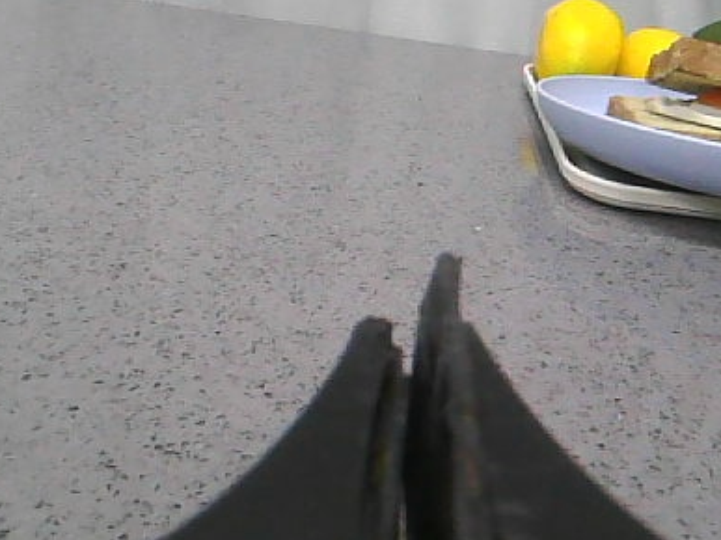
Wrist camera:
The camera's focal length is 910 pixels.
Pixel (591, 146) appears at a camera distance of 17.5 inches.
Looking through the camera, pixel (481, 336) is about 12.9 inches away.
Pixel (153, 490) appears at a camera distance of 9.7 inches.
